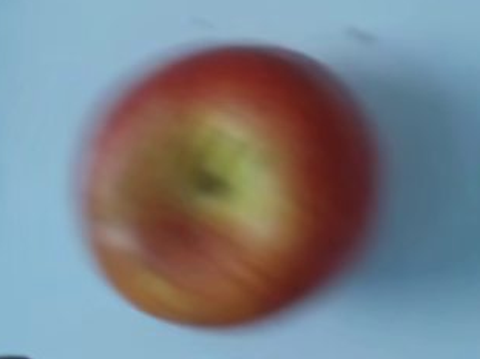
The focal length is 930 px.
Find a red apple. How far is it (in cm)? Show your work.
Location: (229, 168)
Opposite edges: (84, 186), (374, 186)
Span in pixels = 374 - 84 = 290 px
True span ≈ 7.2 cm
Distance from the camera = focal length × true span / span in pixels = 930 × 7.2 / 290 = 23.1 cm
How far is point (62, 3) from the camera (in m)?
0.290
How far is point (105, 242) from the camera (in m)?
0.221
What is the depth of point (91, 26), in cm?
29.0
